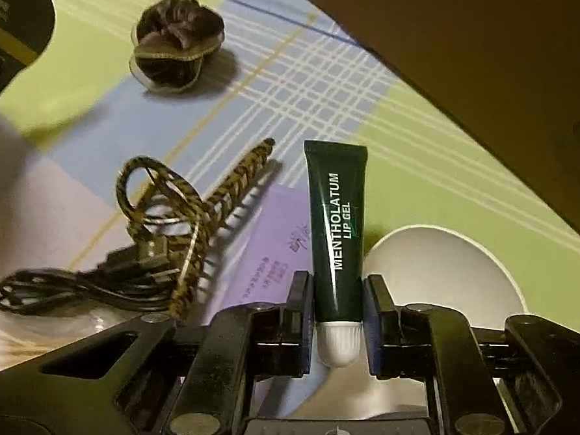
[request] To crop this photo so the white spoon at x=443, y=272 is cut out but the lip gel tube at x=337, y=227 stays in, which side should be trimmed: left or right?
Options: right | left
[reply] right
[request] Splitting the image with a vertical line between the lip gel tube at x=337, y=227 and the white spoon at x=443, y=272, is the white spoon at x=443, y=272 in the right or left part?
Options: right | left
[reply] right
